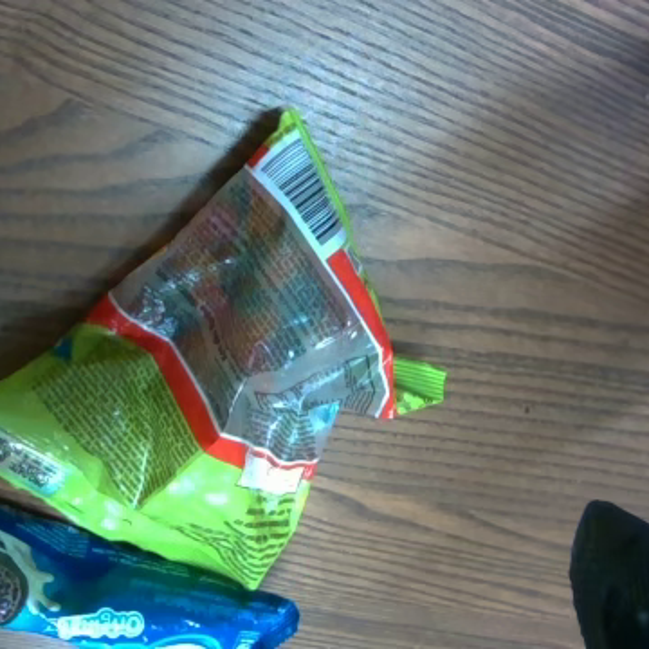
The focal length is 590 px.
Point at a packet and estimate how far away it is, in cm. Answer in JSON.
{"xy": [157, 426], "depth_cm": 20.1}
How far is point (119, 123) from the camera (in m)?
0.202
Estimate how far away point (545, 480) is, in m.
0.286
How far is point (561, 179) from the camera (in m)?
0.236
